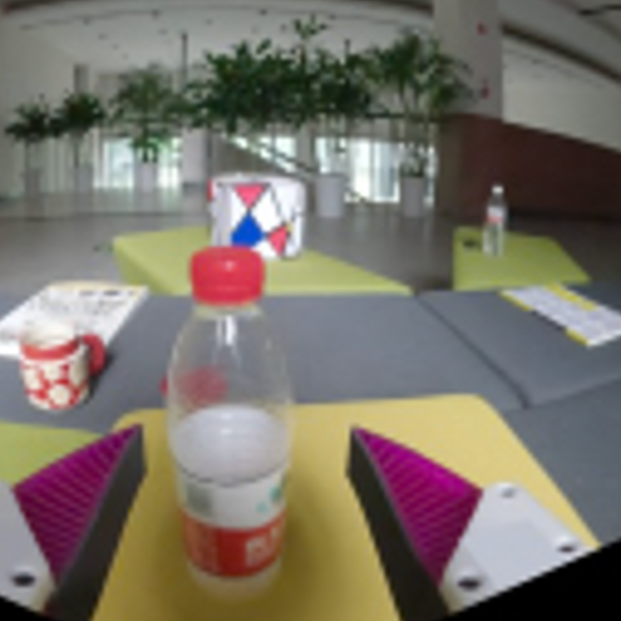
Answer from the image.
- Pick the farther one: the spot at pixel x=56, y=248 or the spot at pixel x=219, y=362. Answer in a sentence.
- Checking the spot at pixel x=56, y=248 against the spot at pixel x=219, y=362, the farther from the camera turns out to be the spot at pixel x=56, y=248.
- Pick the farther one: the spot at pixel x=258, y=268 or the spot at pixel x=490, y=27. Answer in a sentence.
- Checking the spot at pixel x=258, y=268 against the spot at pixel x=490, y=27, the farther from the camera turns out to be the spot at pixel x=490, y=27.
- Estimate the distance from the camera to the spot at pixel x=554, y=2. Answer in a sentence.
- Relative to the camera, the spot at pixel x=554, y=2 sits at a depth of 3.9m.
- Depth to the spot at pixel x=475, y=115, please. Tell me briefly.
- The spot at pixel x=475, y=115 sits 4.3m from the camera.
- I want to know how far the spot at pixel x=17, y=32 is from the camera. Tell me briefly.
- The camera depth at the spot at pixel x=17, y=32 is 4.4m.
